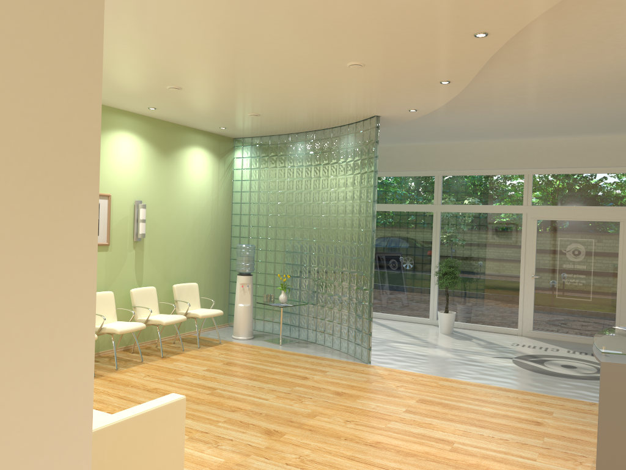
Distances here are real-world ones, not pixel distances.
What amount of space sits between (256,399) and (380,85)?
3.56m

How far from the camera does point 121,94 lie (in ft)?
21.5

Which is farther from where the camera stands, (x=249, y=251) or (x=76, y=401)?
(x=249, y=251)

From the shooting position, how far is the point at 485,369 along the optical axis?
23.9ft

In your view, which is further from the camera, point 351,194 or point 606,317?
point 606,317

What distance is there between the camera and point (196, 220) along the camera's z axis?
8.87m

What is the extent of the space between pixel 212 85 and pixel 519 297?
266 inches

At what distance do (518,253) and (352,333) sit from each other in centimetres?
392

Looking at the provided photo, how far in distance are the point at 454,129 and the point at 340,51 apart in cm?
468

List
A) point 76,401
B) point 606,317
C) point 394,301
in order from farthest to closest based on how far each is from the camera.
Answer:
point 394,301
point 606,317
point 76,401

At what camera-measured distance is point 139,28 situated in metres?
4.28

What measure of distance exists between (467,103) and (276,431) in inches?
186

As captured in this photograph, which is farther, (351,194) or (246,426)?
(351,194)

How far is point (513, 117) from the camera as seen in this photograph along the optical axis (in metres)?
7.78

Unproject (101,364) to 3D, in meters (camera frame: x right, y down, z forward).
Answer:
(-2.68, 1.64, 6.86)

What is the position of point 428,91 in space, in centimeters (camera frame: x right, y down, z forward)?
(126, -156, 591)

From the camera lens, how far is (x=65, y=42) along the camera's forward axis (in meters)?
2.12

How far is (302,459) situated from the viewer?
14.0 ft

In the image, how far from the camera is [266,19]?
4.00m

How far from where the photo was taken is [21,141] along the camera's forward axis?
6.49ft

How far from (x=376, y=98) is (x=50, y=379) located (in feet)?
16.6

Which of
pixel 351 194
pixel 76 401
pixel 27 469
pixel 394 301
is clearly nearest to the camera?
pixel 27 469

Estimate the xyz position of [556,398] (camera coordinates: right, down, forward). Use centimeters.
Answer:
(274, 184, 609)
